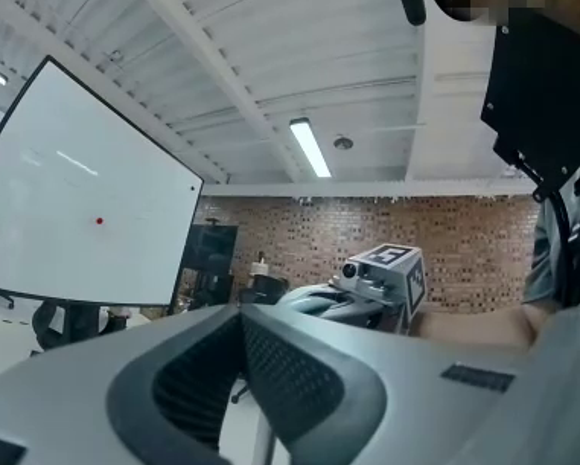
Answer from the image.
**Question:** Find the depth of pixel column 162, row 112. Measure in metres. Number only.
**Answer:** 3.12

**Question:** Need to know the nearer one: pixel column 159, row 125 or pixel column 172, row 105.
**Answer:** pixel column 172, row 105

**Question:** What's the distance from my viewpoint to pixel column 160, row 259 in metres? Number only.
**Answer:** 1.52

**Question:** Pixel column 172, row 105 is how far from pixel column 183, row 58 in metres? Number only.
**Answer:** 1.11

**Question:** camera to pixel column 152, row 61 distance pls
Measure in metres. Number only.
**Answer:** 2.05

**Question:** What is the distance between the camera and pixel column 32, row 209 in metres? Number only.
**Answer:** 0.64

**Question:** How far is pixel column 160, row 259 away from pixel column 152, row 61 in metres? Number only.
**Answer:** 2.57

